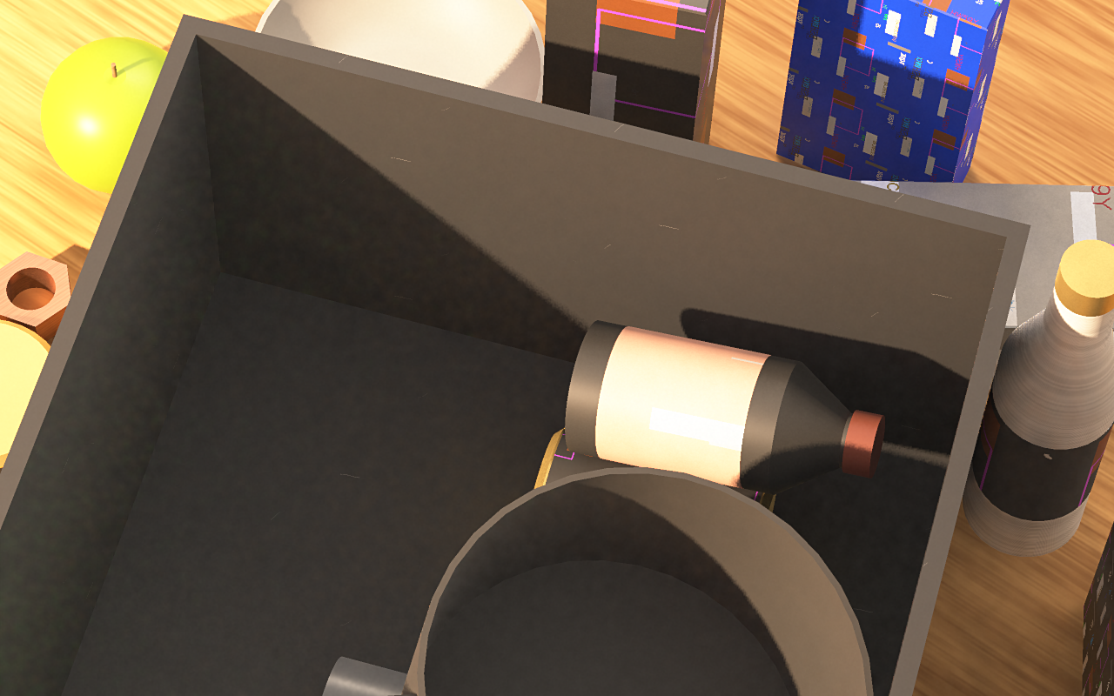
Operator: Given 8.8 feet, is the nut at (35,277) nearer the camera than that?
Robot: yes
Operator: camera to the spot at (776,103) distance pls
A rough figure will do.
Robot: 6 feet
Operator: I'd like the distance from the camera to the bottle at (712,411). A rough figure will do.
Robot: 6 feet
Operator: Camera-to-spot at (808,612) range? A rough figure will do.
Robot: 5 feet
Operator: Camera-to-spot at (906,343) range? A rough figure will do.
Robot: 6 feet
Operator: Depth reading at the spot at (364,102)? A rough figure will do.
Robot: 6 feet
Operator: distance camera the spot at (113,506)
A rough figure will do.
Robot: 6 feet
